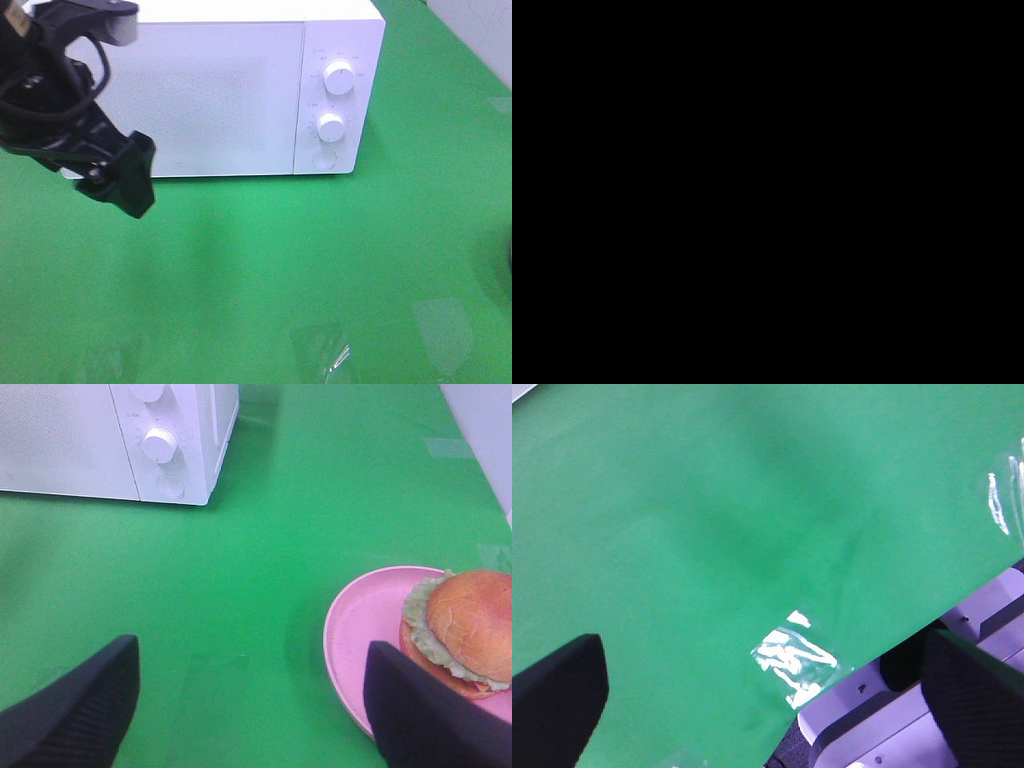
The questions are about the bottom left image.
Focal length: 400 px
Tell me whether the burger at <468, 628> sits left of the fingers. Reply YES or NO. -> NO.
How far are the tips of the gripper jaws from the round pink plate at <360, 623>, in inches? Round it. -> 13 in.
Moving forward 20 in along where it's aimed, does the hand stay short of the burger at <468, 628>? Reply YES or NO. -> NO.
